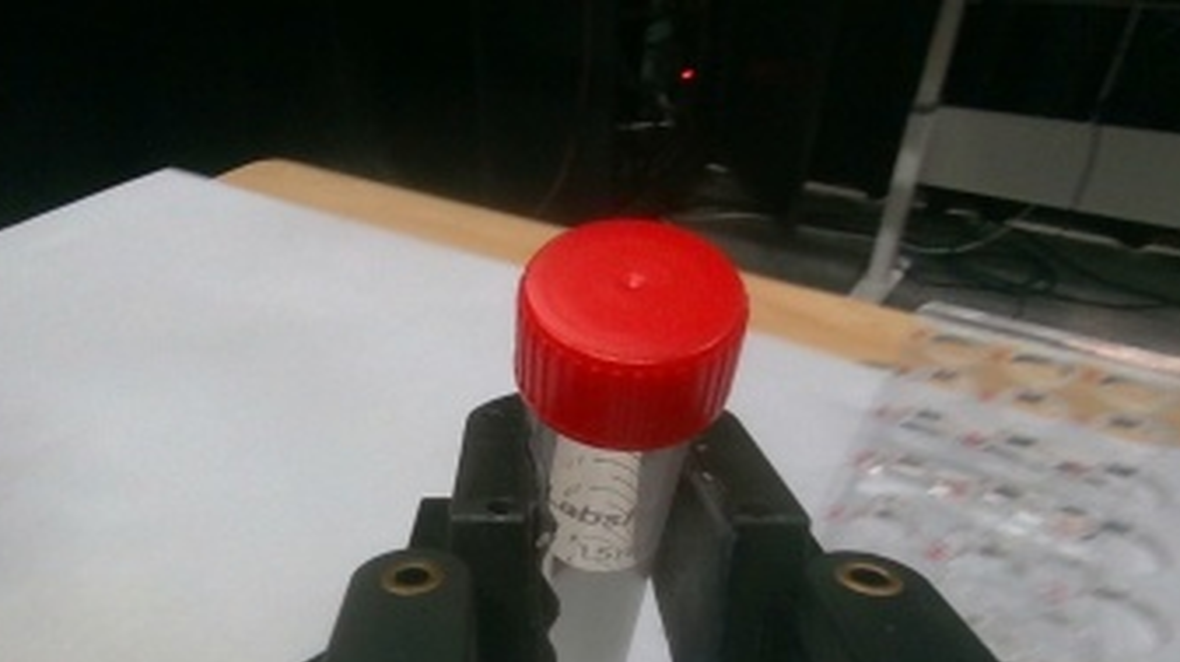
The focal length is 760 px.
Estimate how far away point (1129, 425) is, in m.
0.21
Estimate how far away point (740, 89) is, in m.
1.82
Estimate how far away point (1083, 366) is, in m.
0.23
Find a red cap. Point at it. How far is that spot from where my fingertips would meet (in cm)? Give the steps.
Where the fingertips would meet: at (580, 463), depth ≈ 11.2 cm
Red cap: at (632, 302), depth ≈ 5.6 cm
Forward = object depth - fingertip depth = 5.6 - 11.2 = -5.6 cm
Right of the fingertips ≈ -0.1 cm
Down from the fingertips ≈ -1.5 cm
Straight-line distance = √(forward² + right² + down²) = √((-5.6)² + (-0.1)² + (-1.5)²) = 5.8 cm
